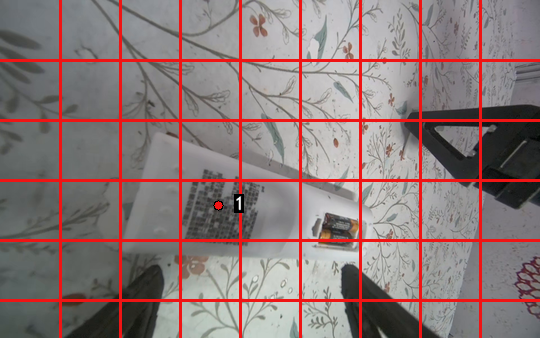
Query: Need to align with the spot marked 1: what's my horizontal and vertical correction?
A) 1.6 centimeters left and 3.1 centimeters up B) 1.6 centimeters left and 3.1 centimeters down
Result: A) 1.6 centimeters left and 3.1 centimeters up
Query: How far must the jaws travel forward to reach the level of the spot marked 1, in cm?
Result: 1.3 centimeters
